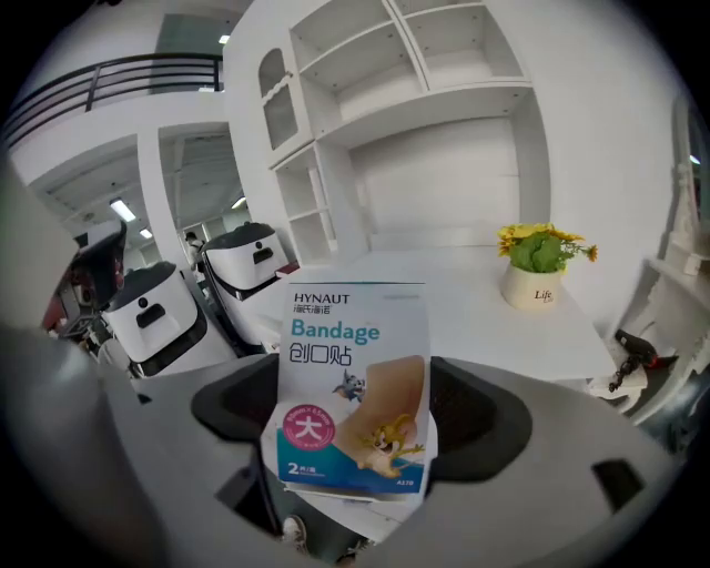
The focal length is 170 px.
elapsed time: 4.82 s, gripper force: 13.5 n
(1) Taking the bandage box at (x=357, y=333) as the closer one, how much farther is point (x=219, y=253)? (in mm) A rough figure will do. Spell it out.
Solution: eight hundred twenty-eight millimetres
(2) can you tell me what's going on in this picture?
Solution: a gripper is holding a small box in front of a white desk with shelves and a pot of yellow flowers, with white and black robot-like machines off to the left.
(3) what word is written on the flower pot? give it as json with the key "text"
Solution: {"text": "Life"}
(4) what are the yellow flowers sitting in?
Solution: the yellow flowers are in a cream-coloured pot on the white desk.
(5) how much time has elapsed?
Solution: 4.82 s have elapsed.
